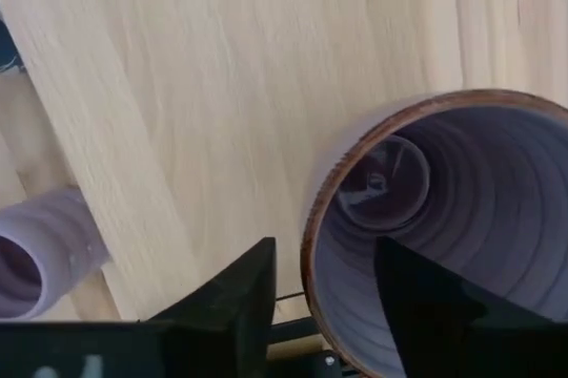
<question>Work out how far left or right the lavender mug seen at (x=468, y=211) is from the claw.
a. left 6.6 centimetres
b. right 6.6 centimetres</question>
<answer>b.</answer>
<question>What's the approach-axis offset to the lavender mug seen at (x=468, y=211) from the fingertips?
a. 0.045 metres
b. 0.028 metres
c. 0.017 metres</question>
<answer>a.</answer>
